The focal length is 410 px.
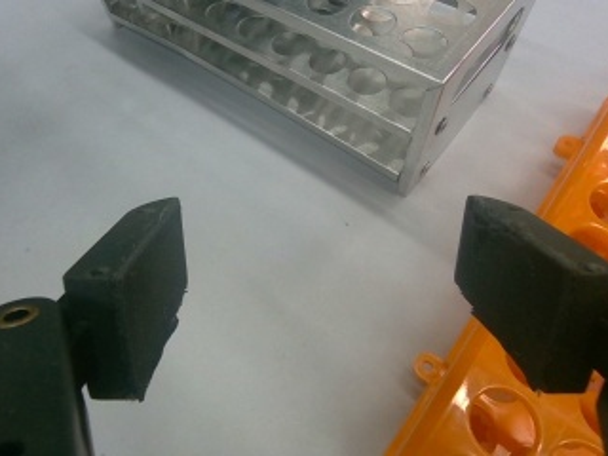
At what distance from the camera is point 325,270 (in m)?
0.194

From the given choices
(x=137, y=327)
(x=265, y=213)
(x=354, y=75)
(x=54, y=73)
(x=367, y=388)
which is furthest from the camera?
(x=54, y=73)

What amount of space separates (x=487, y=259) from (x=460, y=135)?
0.530 feet

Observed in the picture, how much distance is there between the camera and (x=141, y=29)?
0.269 meters

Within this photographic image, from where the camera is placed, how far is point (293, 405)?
0.166 metres

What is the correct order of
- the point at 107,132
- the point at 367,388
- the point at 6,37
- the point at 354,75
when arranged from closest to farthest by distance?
1. the point at 367,388
2. the point at 354,75
3. the point at 107,132
4. the point at 6,37

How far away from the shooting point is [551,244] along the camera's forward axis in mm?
76

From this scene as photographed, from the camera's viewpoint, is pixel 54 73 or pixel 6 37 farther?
pixel 6 37

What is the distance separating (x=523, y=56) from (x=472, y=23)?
0.402 ft

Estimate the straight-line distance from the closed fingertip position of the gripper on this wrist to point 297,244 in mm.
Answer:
89

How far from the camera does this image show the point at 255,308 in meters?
0.186

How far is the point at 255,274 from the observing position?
19.4 centimetres

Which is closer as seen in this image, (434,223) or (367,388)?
(367,388)

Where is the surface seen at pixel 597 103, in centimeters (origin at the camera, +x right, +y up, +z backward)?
(16.8, 7.1, -24.0)

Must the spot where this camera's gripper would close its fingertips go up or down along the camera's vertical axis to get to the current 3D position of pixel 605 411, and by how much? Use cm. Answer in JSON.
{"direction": "down", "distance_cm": 2.3}

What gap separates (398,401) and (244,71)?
190mm

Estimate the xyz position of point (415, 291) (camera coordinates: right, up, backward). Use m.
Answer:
(0.050, -0.029, -0.188)

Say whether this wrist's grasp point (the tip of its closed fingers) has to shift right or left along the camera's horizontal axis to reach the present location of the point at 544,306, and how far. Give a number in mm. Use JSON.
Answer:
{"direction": "right", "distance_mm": 37}

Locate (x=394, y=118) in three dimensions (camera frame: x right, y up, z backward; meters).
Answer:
(0.039, 0.048, -0.182)

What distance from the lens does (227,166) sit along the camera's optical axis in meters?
0.226

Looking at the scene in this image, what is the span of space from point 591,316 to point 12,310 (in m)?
0.097

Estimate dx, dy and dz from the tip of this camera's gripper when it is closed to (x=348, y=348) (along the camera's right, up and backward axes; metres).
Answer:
(0.013, -0.045, -0.064)

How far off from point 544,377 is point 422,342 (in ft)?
0.343

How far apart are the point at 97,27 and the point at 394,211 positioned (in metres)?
0.251

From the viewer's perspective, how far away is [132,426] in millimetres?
163

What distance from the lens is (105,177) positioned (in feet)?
0.737

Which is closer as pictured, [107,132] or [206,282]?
[206,282]
